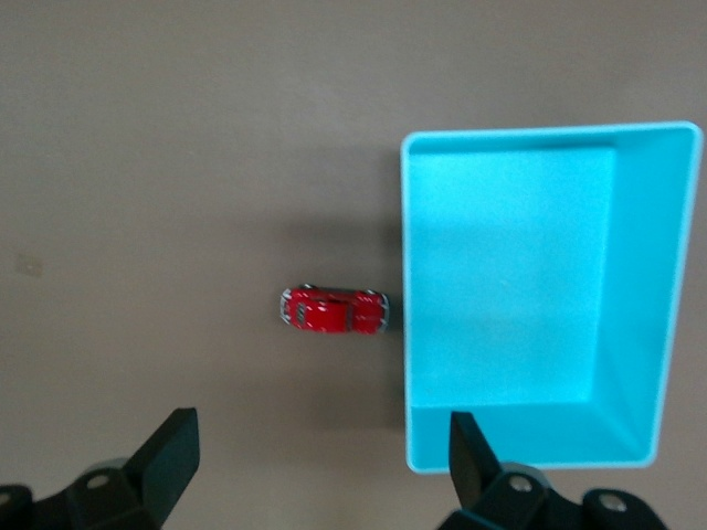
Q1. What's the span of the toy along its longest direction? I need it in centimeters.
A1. 12.0 centimetres.

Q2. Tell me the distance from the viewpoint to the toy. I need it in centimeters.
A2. 43.1 centimetres.

